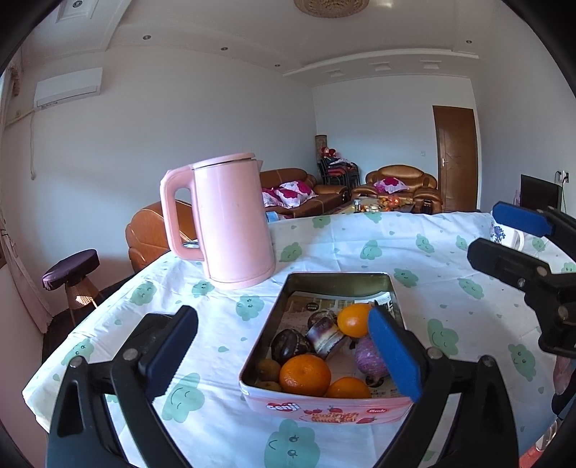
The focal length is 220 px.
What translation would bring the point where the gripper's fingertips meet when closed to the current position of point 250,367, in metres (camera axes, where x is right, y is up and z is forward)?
(-0.028, -0.075, 0.048)

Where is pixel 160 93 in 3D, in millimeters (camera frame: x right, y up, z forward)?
(-1406, 1777, 1804)

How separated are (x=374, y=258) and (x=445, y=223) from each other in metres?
0.246

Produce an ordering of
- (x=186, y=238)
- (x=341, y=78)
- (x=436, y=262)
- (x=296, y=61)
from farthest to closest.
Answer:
1. (x=341, y=78)
2. (x=296, y=61)
3. (x=186, y=238)
4. (x=436, y=262)

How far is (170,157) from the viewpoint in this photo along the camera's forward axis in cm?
214.6

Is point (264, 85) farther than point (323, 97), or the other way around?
point (323, 97)

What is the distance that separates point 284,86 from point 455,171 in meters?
3.635

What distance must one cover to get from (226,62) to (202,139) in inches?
55.34

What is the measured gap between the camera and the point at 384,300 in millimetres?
276

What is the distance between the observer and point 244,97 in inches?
108.96

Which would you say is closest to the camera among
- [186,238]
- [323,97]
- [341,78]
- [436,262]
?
[436,262]

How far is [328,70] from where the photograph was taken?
10.179 feet

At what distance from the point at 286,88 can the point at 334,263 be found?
4.265 metres

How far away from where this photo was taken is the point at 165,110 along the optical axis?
6.325 ft

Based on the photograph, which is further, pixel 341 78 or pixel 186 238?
pixel 341 78

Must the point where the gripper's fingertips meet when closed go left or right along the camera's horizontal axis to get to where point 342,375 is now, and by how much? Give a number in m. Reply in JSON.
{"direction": "right", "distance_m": 0.062}

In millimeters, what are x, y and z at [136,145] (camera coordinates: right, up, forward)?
(-1546, 1066, 1791)

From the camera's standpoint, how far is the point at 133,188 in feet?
6.118

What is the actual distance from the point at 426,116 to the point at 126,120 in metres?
4.716

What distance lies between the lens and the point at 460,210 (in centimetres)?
319.7

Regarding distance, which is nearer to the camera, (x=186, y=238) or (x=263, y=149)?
(x=186, y=238)

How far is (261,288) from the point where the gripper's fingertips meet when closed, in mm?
245

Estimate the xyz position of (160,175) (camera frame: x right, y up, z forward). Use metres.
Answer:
(-1.353, 0.781, 2.090)

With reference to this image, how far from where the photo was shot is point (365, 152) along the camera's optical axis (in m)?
3.955

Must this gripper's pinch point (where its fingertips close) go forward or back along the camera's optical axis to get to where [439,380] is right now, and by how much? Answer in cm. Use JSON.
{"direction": "back", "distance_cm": 8.1}

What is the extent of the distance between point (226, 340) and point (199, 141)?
274.7cm

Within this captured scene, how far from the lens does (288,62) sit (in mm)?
2820
